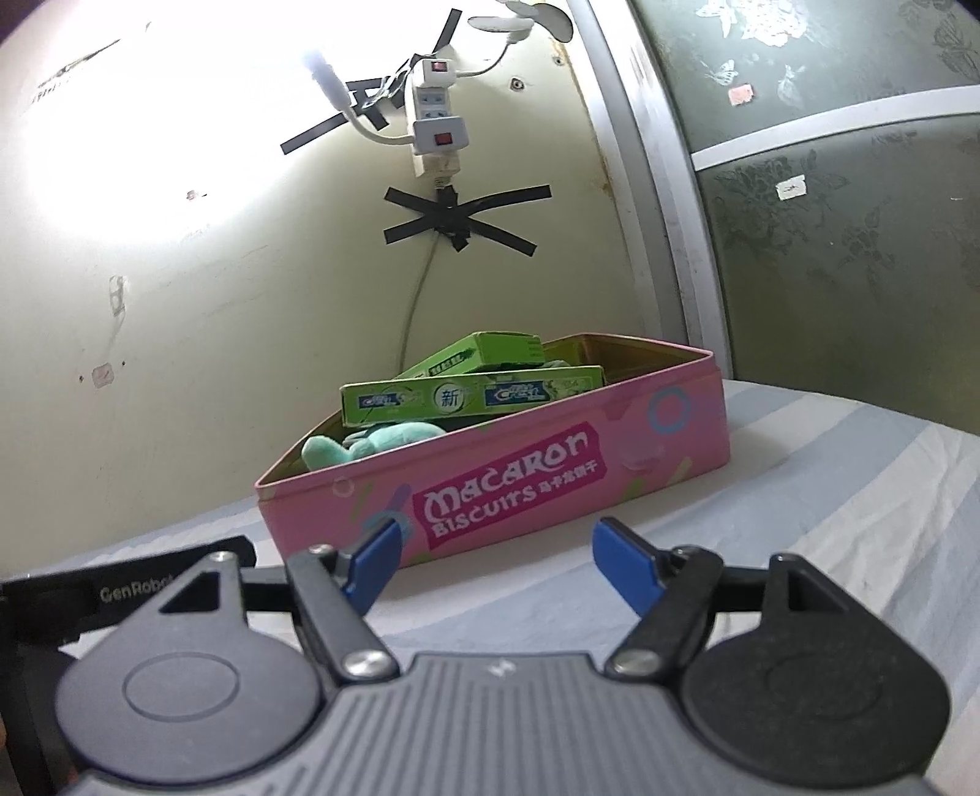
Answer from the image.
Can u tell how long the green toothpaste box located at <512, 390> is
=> 7.7 inches.
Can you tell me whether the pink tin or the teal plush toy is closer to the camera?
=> The pink tin.
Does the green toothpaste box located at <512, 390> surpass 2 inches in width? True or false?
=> False.
